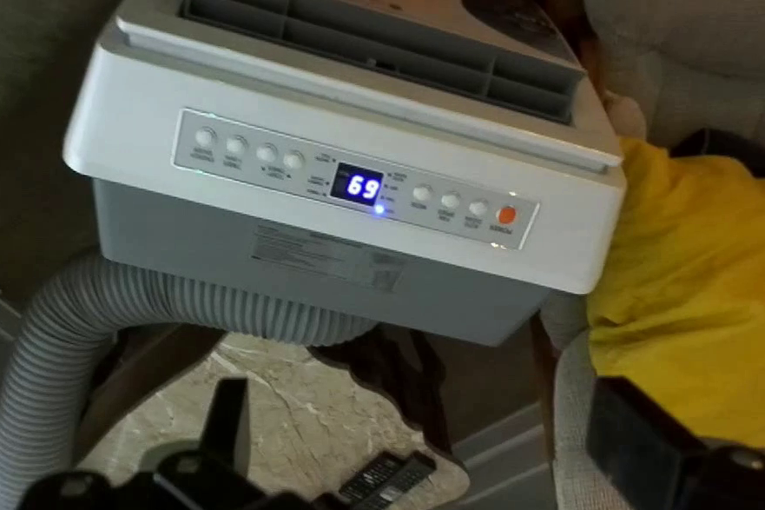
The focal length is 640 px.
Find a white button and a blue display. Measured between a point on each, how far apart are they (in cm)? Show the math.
White button: pixel (205, 135), depth ~ 51.9 cm
Blue display: pixel (355, 188), depth ~ 54.3 cm
Difference in the image plane ~ 13.0 cm
Depth difference = 54.3 - 51.9 = 2.4 cm
Total distance = sqrt(difference in the image plane**2 + depth difference**2) = sqrt(13.0**2 + 2.4**2) = 13.2 cm
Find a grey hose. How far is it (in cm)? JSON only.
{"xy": [104, 296], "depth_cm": 89.5}
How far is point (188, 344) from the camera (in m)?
1.142
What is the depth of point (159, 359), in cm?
122.6
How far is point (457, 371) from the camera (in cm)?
172.5
